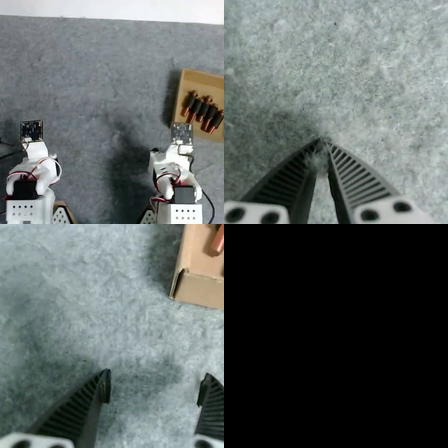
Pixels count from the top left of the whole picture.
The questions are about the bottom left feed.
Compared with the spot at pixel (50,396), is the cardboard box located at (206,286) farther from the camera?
no
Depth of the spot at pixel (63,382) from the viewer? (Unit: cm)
Estimated at 14.4 centimetres.
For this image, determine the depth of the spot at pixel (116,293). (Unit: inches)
6.2 inches or so.
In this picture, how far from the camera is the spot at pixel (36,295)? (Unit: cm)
Around 16.4 centimetres.
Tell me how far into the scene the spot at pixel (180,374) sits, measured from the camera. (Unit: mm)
136 millimetres or so.
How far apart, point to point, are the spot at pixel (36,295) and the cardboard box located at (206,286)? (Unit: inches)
About 4.7 inches, straight-line.
